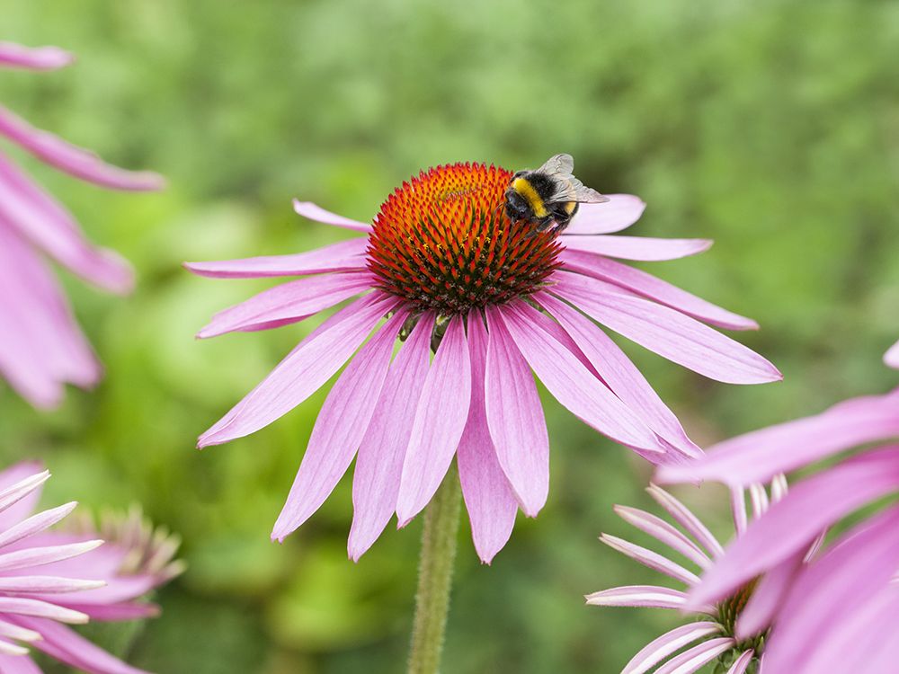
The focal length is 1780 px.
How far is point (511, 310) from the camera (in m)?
0.314
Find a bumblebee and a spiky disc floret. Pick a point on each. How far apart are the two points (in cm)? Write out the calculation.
Bumblebee: at (548, 195), depth: about 32.3 cm
Spiky disc floret: at (458, 243), depth: about 32.2 cm
Difference across the image: about 1.9 cm
Depth difference = 32.3 - 32.2 = 0.1 cm
Straight-line distance = sqrt(difference across the image^2 + depth difference^2) = sqrt(1.9^2 + 0.1^2) = 1.9 cm
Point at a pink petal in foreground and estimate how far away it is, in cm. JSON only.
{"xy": [484, 461], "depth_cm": 27.7}
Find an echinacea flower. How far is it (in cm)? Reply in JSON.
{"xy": [475, 348], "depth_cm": 30.3}
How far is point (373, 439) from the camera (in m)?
0.279
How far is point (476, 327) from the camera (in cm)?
31.0
